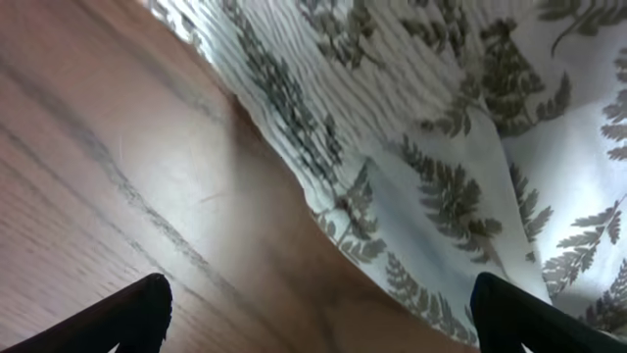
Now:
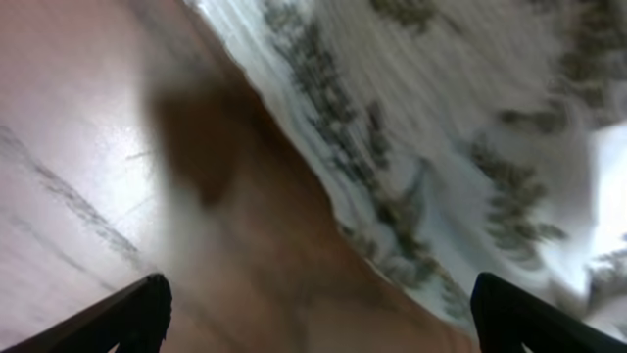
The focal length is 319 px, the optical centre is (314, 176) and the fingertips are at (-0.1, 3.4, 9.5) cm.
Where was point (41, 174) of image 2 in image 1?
[151, 214]
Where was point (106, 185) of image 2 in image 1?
[188, 220]
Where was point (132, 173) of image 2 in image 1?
[205, 210]
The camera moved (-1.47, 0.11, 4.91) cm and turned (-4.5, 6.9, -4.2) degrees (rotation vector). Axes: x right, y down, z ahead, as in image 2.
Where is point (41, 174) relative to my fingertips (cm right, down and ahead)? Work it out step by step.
Same point in image 1: (151, 214)
Lens distortion: small
With the camera's turn undone = (151, 214) rotated by (4.5, -6.9, 4.2) degrees = (98, 176)
Shift in x = 98 - 41 = 57 px
Pixels from centre = 98 - 314 = -216 px
Depth = (focal length * move right - pixels from centre * move ahead) / shift = (319 * (-1.47) - (-216) * 4.91) / 57 = (-468.93 - (-1060.56)) / 57 = 591.63 / 57 = 10.4 cm
Right of the camera = (x - centre x) * depth / focal length = (41 - 314) * 10.4 / 319 = -8.9 cm
Down from the camera = (y - centre y) * depth / focal length = (174 - 176) * 10.4 / 319 = -0.1 cm
From the fingertips = (right, down, depth) - fingertips = (-8.9, -0.1, 10.4) - (-0.1, 3.4, 9.5) = (-8.8, -3.5, 0.9) cm
If I closed now, would that point be between the fingertips? no
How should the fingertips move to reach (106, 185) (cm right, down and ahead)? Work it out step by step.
Same point in image 1: (188, 220)
Lens distortion: small
With the camera's turn undone = (188, 220) rotated by (4.5, -6.9, 4.2) degrees = (140, 185)
Shift in x = 140 - 106 = 34 px
Pixels from centre = 140 - 314 = -174 px
Depth = (focal length * move right - pixels from centre * move ahead) / shift = (319 * (-1.47) - (-174) * 4.91) / 34 = (-468.93 - (-854.34)) / 34 = 385.41 / 34 = 11.3 cm
Right of the camera = (x - centre x) * depth / focal length = (106 - 314) * 11.3 / 319 = -7.4 cm
Down from the camera = (y - centre y) * depth / focal length = (185 - 176) * 11.3 / 319 = 0.3 cm
From the fingertips = (right, down, depth) - fingertips = (-7.4, 0.3, 11.3) - (-0.1, 3.4, 9.5) = (-7.3, -3.1, 1.8) cm
If I closed now, would that point be between the fingertips? no
